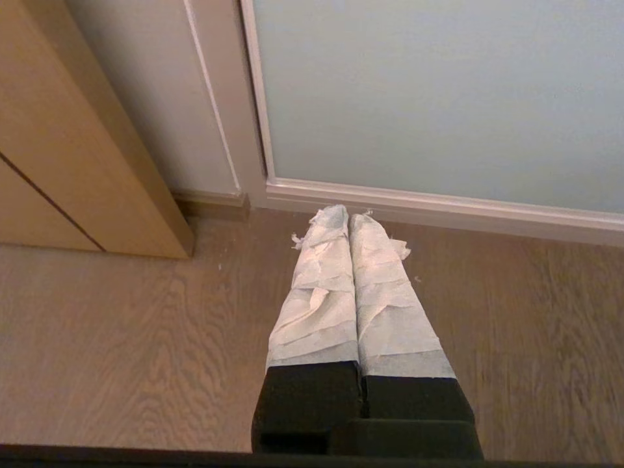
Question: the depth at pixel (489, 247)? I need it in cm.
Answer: 77.7

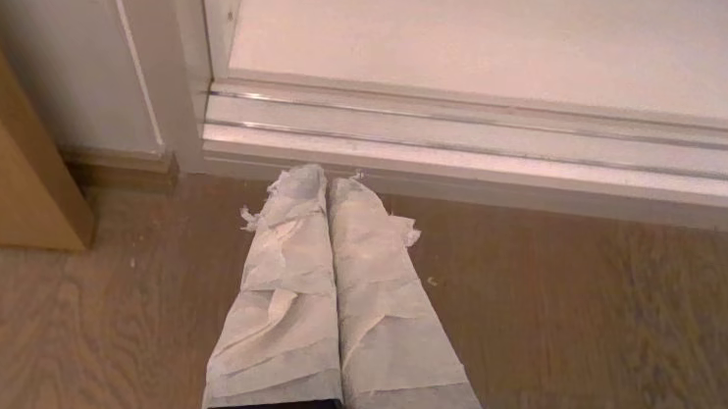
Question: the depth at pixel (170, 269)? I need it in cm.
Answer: 72.6

